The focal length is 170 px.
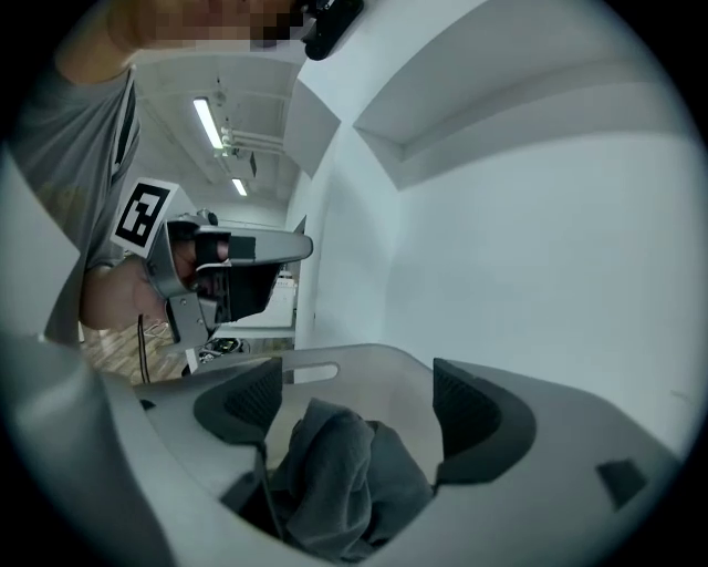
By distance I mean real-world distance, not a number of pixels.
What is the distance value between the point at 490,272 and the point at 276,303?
79.0 cm

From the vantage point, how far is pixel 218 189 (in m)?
3.728

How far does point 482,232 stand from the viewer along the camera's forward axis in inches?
8.68

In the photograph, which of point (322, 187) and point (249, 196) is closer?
point (322, 187)

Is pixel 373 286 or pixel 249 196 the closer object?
pixel 373 286

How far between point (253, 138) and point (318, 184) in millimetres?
2683

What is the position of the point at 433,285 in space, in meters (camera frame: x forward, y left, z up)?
(0.313, -0.158, -0.008)

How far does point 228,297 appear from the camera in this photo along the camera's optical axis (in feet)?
0.508

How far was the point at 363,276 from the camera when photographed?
40.9cm

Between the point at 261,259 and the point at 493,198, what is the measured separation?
1.062ft

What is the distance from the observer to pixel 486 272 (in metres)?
0.216

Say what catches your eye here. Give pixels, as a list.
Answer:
- basket (365,360)

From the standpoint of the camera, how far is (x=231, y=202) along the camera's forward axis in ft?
13.131

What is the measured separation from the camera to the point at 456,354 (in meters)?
0.251

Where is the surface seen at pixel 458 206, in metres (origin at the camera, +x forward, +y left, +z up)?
(0.258, -0.190, 0.135)

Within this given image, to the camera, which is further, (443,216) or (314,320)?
(314,320)

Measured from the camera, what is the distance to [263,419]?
61mm

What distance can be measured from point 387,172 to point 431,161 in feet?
0.407
